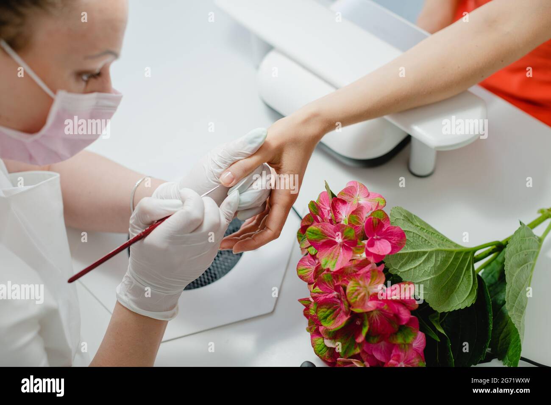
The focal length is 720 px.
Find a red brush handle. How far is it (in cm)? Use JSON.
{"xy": [126, 243], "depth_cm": 72.4}
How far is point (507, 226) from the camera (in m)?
0.892
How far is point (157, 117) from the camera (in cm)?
104.1
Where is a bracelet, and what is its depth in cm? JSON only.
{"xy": [134, 192], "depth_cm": 91.7}
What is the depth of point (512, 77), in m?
1.059
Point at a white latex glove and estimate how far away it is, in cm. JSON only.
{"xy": [172, 250], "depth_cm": 75.7}
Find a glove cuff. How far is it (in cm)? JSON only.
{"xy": [146, 299], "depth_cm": 78.3}
